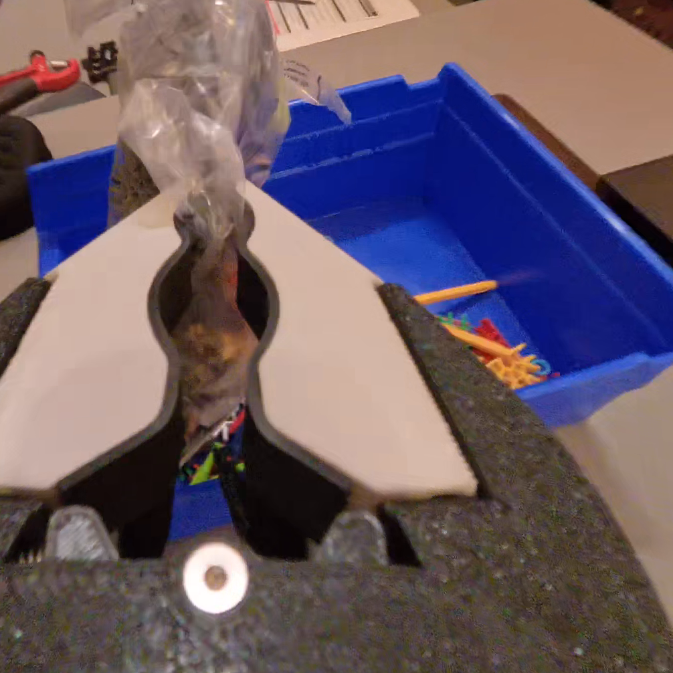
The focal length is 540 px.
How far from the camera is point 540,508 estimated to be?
0.073m

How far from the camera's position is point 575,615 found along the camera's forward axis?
65 mm

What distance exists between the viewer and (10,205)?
0.363 metres

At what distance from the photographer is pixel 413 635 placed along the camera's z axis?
5.6 cm

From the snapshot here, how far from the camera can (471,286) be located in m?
0.361

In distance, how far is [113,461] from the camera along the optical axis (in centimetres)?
6.5

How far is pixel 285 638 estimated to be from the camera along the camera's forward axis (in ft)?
0.176
